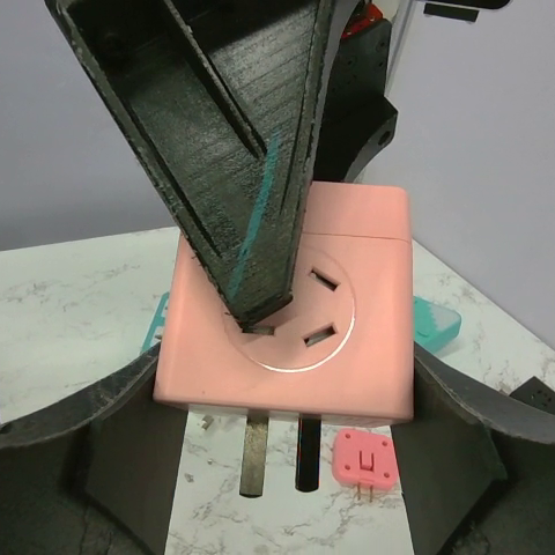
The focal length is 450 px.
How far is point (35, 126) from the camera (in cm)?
60.8
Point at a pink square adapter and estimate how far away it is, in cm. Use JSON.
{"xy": [330, 359], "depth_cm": 10.3}
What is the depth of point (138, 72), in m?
0.10
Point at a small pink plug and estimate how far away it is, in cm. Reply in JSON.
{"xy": [365, 461], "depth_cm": 45.2}
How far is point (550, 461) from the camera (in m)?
0.05
